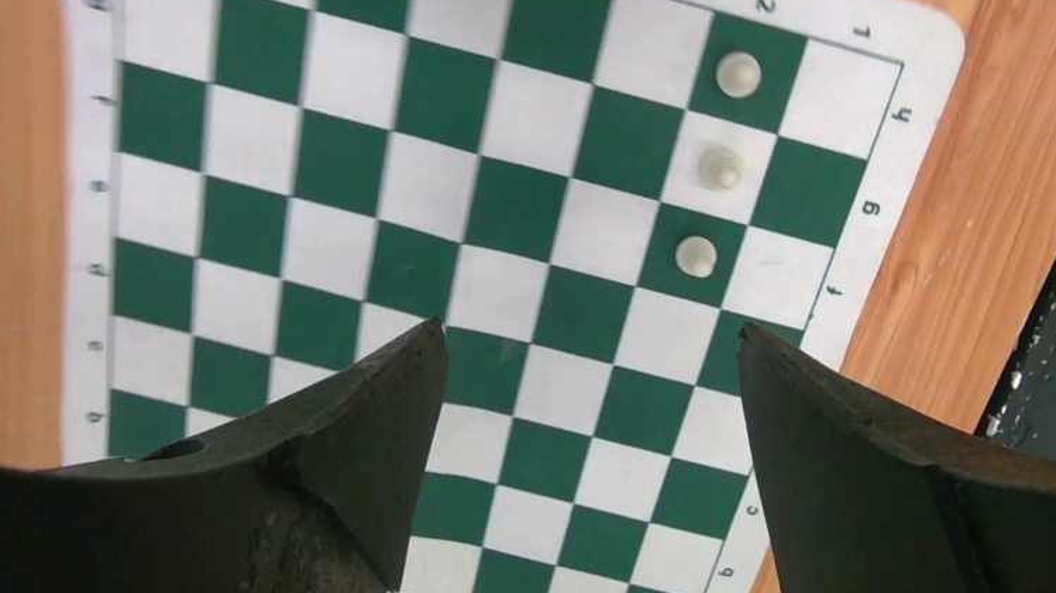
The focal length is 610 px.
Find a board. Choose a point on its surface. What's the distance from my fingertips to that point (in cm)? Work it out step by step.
Where the fingertips would meet: pixel (591, 335), depth ≈ 14.9 cm
Board: pixel (401, 116), depth ≈ 24.0 cm
Ahead = object depth − fingertip depth = 24.0 − 14.9 = 9.1 cm
Right of the fingertips ≈ -7.6 cm
Down from the fingertips ≈ -7.6 cm
Distance = √(ahead² + right² + down²) = √(9.1² + (-7.6)² + (-7.6)²) = 14.1 cm
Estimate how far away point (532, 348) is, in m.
0.27
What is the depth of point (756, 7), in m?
0.22
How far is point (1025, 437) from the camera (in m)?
0.27
